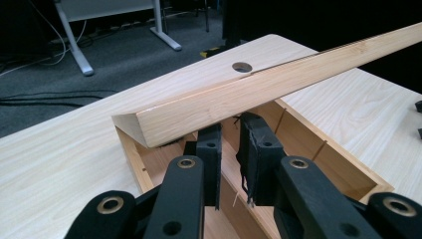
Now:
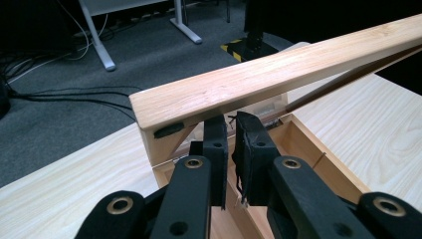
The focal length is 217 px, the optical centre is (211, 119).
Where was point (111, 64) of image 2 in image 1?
[89, 69]
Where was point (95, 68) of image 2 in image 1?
[71, 73]
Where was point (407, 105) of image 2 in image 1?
[365, 83]
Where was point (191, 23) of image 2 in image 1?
[171, 32]
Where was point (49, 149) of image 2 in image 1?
hidden
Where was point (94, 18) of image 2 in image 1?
[71, 24]
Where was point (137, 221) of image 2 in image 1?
on the gripper
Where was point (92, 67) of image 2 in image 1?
[68, 72]
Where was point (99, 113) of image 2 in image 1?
hidden
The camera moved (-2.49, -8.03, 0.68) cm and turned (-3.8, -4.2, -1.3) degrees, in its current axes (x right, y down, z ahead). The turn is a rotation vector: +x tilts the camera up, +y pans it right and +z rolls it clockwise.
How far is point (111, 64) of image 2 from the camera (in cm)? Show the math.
Same point in image 1: (89, 69)
Lens distortion: small
With the camera's turn undone = (89, 69) rotated by (3.8, 4.2, 1.3) degrees = (109, 53)
Shift in y = 53 - 64 = -11 px
Pixels from centre = 53 - 119 = -66 px
Depth = (focal length * move down - pixels from centre * move ahead) / shift = (217 * (-8.03) - (-66) * 0.68) / (-11) = (-1742.51 - (-44.88)) / (-11) = -1697.63 / (-11) = 154.3 cm
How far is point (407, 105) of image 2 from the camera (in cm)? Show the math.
Same point in image 1: (365, 83)
Lens distortion: small
With the camera's turn undone = (365, 83) rotated by (3.8, 4.2, 1.3) degrees = (394, 69)
Shift in y = 69 - 105 = -36 px
Pixels from centre = 69 - 119 = -50 px
Depth = (focal length * move down - pixels from centre * move ahead) / shift = (217 * (-8.03) - (-50) * 0.68) / (-36) = (-1742.51 - (-34)) / (-36) = -1708.51 / (-36) = 47.5 cm
